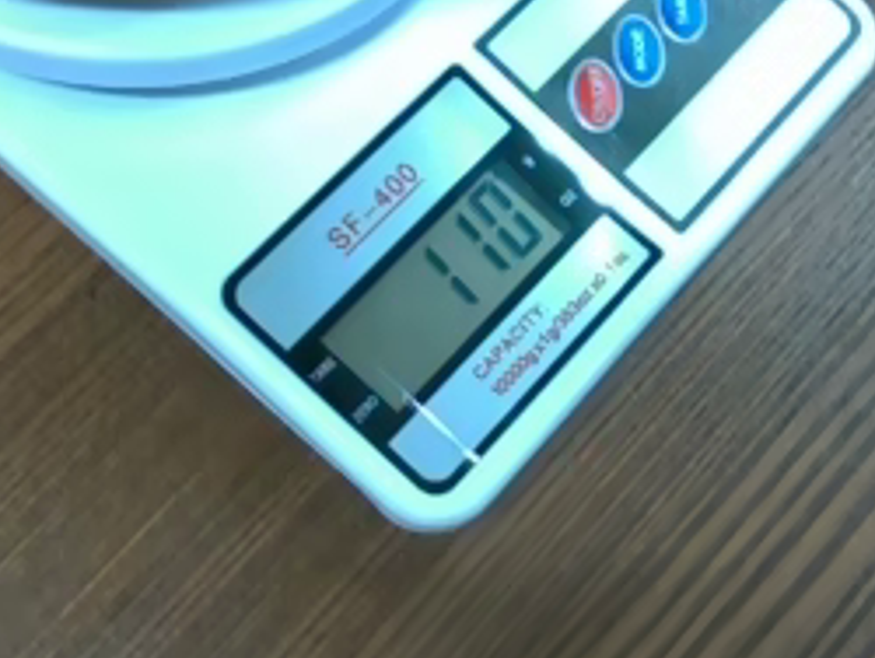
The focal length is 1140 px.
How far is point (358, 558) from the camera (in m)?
0.216
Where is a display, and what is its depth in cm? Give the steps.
Pixel: (481, 250)
Endpoints: (357, 377), (530, 198)
Apparent size = sqrt((530 - 357)^2 + (377 - 198)^2) = 249 px
Real size ≈ 4.9 cm
Distance = focal length * real size / apparent size = 1140 * 4.9 / 249 = 22.4 cm
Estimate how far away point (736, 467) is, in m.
0.227
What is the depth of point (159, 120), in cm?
21.5
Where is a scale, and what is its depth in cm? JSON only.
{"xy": [411, 138], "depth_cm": 21.8}
